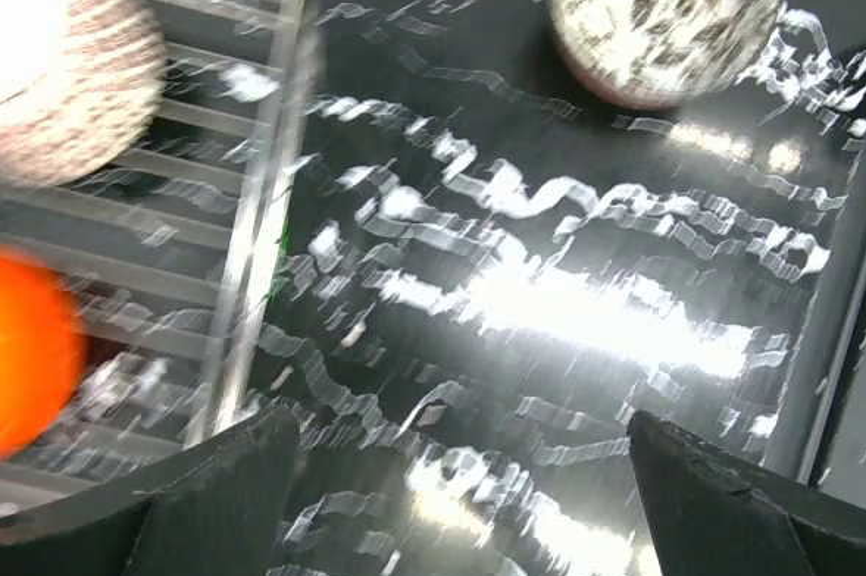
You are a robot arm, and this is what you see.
<question>fingertips to the dish rack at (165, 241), forward component along the gripper's axis only?</question>
<answer>175 mm forward.</answer>
<question>Along the gripper's forward direction, how far do the fingertips have left to the orange bowl at (40, 324)?</question>
<answer>That'd be 102 mm.</answer>
<question>To center the gripper on the dish rack, go left or right?</question>
<answer>Left.</answer>
<question>Should you shift left or right to be lined up with the orange bowl at (40, 324)?</question>
<answer>Confirmed: left.</answer>
